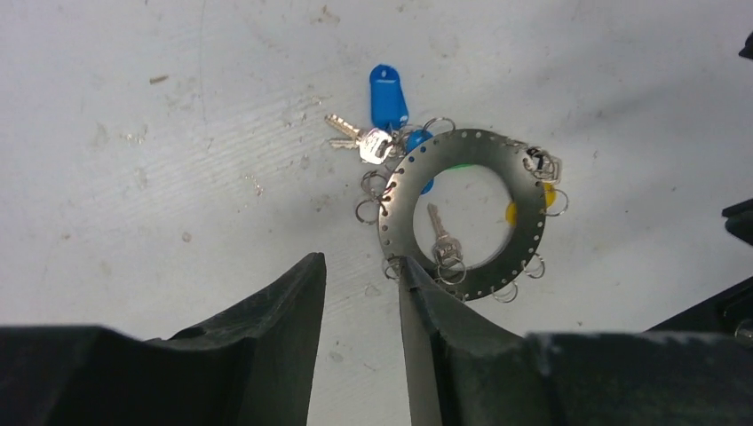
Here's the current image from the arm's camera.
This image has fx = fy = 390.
<question>Would a gripper starting at the left edge of the image have more or less risk of hitting the yellow tag at 511,215 than one at the right edge?</question>
<answer>Less.</answer>
<question>If someone viewed this photo upside down, would the silver key at 446,248 look higher than the blue tag at 388,99 to them?</question>
<answer>Yes.</answer>
<question>Taking x as the pixel column, increasing rightward, which object would argmin over x return: the blue tag at 388,99 or the yellow tag at 511,215?</question>
<answer>The blue tag.</answer>
